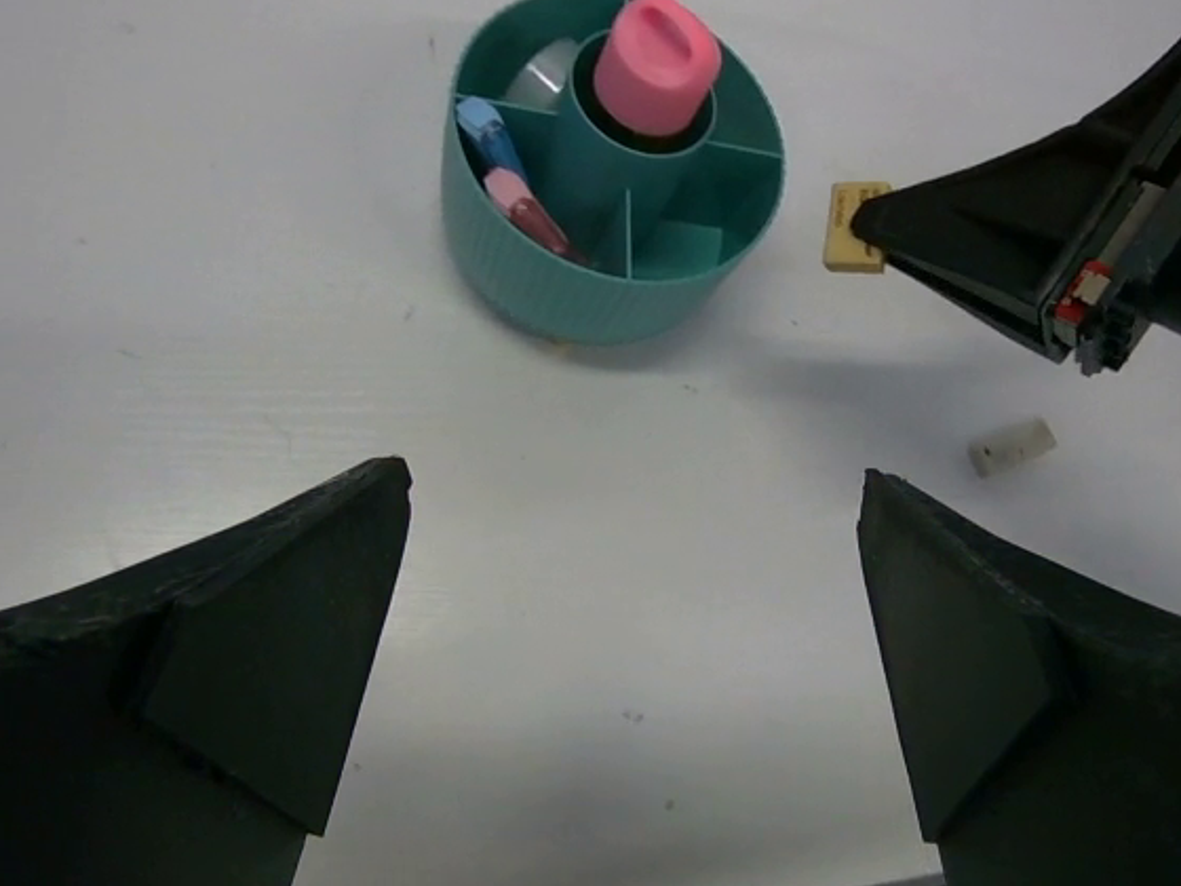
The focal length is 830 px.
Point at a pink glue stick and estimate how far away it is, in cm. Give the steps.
Position in the image: (659, 55)
Edge pixels: (628, 129), (685, 9)
Apparent size = √((685 − 628)² + (129 − 9)²) = 133 px
Physical size ≈ 4.7 cm
Depth = focal length × physical size / apparent size = 830 × 4.7 / 133 = 29.3 cm
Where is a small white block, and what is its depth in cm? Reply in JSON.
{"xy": [1015, 444], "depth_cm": 46.9}
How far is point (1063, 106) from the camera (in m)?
0.598
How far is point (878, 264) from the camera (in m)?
0.300
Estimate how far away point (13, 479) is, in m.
0.321
